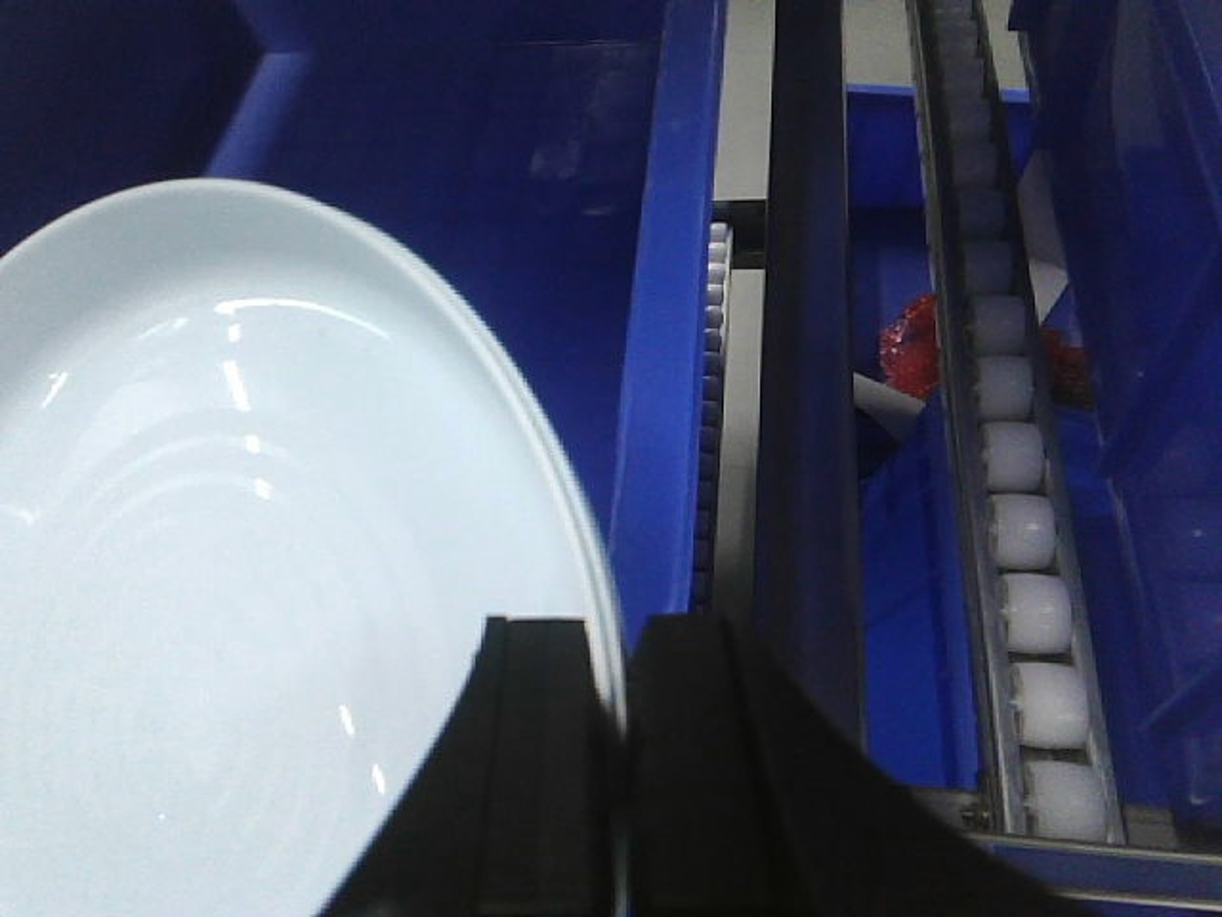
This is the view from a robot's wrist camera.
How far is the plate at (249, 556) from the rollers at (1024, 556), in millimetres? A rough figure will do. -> approx 322 mm
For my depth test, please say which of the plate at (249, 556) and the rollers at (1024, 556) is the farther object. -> The rollers is the farther one.
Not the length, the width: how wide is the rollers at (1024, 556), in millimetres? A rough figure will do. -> Somewhere near 25 mm.
